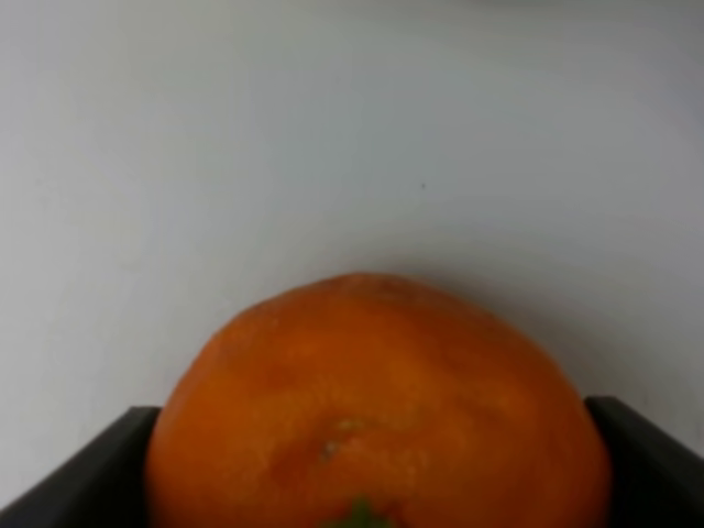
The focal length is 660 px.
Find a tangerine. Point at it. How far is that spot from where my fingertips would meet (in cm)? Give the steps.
Where the fingertips would meet: at (375, 438), depth ~ 12.0 cm
Tangerine: at (374, 408), depth ~ 8.6 cm
Forward = object depth - fingertip depth = 8.6 - 12.0 = -3.4 cm
Right of the fingertips ~ -0.1 cm
Down from the fingertips ~ -1.2 cm
Distance = sqrt(forward**2 + right**2 + down**2) = sqrt((-3.4)**2 + (-0.1)**2 + (-1.2)**2) = 3.6 cm
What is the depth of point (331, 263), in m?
0.146
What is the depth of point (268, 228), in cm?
14.6
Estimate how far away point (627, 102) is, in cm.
14.5
